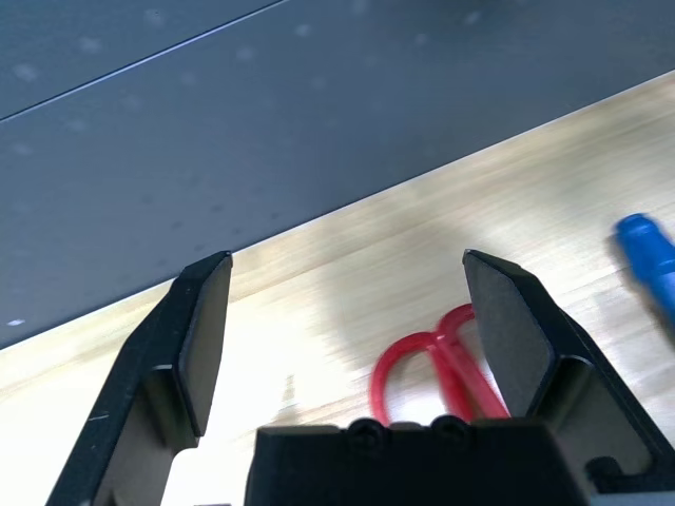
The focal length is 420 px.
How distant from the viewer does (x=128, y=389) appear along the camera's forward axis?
72 mm

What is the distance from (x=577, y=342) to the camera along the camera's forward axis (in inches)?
3.21

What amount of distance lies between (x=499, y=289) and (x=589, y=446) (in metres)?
0.04

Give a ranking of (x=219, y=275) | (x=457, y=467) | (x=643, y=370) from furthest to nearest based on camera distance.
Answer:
(x=643, y=370)
(x=219, y=275)
(x=457, y=467)

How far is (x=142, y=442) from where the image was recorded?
2.86 inches

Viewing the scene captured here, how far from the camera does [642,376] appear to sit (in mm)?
168

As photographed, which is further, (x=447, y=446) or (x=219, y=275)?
(x=219, y=275)

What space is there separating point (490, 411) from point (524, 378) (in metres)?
0.09

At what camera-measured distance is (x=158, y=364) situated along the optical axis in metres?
0.08

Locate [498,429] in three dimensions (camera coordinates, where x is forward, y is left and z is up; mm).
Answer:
(63, -24, -26)

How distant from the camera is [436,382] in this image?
0.621 feet

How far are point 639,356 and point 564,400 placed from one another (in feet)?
0.40

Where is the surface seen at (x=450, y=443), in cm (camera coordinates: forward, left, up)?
(6.1, -1.7, -2.8)

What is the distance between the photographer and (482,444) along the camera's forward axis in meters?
0.06

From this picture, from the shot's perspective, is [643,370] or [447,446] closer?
[447,446]

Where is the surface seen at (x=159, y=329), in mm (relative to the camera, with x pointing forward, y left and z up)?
(86, 37, -15)

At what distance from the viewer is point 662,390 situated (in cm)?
16.5

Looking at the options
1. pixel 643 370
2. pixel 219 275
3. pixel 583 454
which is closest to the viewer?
pixel 583 454

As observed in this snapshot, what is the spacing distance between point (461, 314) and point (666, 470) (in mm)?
132

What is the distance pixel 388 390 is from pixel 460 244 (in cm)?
8.3

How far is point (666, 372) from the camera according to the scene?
0.17 m

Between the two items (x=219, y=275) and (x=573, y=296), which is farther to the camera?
(x=573, y=296)

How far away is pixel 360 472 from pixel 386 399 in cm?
14.0
